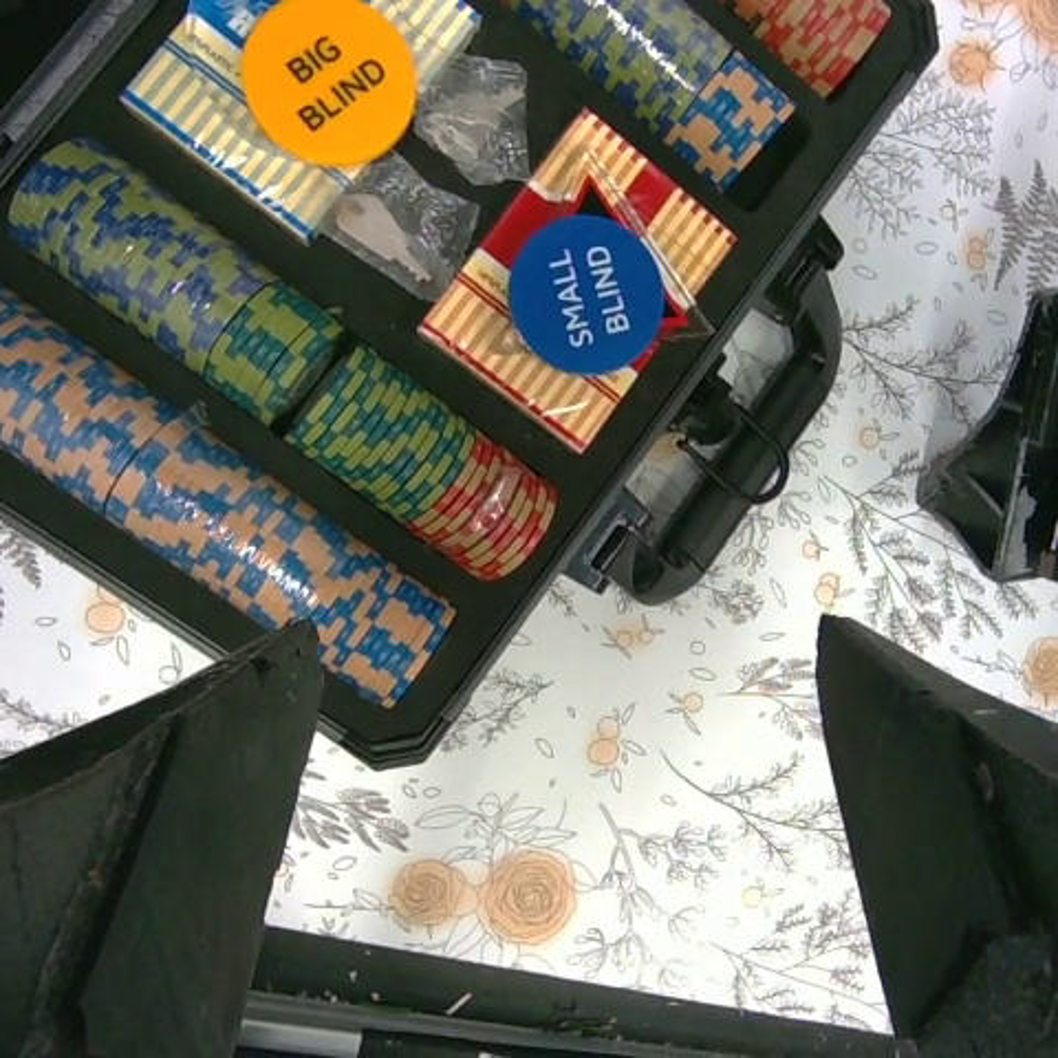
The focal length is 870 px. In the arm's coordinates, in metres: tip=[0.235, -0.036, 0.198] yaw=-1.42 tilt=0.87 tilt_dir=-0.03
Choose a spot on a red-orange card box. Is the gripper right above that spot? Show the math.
Red-orange card box: at (488, 333)
Where the gripper would land: (480, 587)
Offset right in the image: about 0.001 m
Offset up in the image: about 0.081 m
Image right, in the arm's axes = (cos(yaw), sin(yaw)) = (cos(-1.42), sin(-1.42)) = (0.150, -0.989)
Image up, in the arm's axes = (-sin(yaw), cos(yaw)) = (0.989, 0.150)
Move = offset right * image right + offset up * image up = 0.001 * (0.150, -0.989) + 0.081 * (0.989, 0.150) = (0.080, 0.011) m
New position = tip + move = (0.235, -0.036) + (0.080, 0.011) = (0.315, -0.025) m
Distance to move = sqrt(0.080^2 + 0.011^2) = 0.081 m
Lined up (within 0.02 m)? 0.081 >= 0.02, so no
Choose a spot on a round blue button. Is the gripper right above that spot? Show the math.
Round blue button: at (587, 294)
Where the gripper would land: (480, 587)
Offset right in the image: about 0.030 m
Offset up in the image: about 0.091 m
Image right, in the arm's axes = (cos(yaw), sin(yaw)) = (cos(-1.42), sin(-1.42)) = (0.150, -0.989)
Image up, in the arm's axes = (-sin(yaw), cos(yaw)) = (0.989, 0.150)
Move = offset right * image right + offset up * image up = 0.030 * (0.150, -0.989) + 0.091 * (0.989, 0.150) = (0.094, -0.016) m
New position = tip + move = (0.235, -0.036) + (0.094, -0.016) = (0.329, -0.052) m
Distance to move = sqrt(0.094^2 + (-0.016)^2) = 0.095 m
Lined up (within 0.02 m)? 0.095 >= 0.02, so no
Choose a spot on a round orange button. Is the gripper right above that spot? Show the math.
Round orange button: at (325, 78)
Where the gripper would land: (480, 587)
Offset right in the image: about -0.047 m
Offset up in the image: about 0.149 m
Image right, in the arm's axes = (cos(yaw), sin(yaw)) = (cos(-1.42), sin(-1.42)) = (0.150, -0.989)
Image up, in the arm's axes = (-sin(yaw), cos(yaw)) = (0.989, 0.150)
Move = offset right * image right + offset up * image up = -0.047 * (0.150, -0.989) + 0.149 * (0.989, 0.150) = (0.140, 0.069) m
New position = tip + move = (0.235, -0.036) + (0.140, 0.069) = (0.375, 0.033) m
Distance to move = sqrt(0.140^2 + 0.069^2) = 0.156 m
Lined up (within 0.02 m)? 0.156 >= 0.02, so no
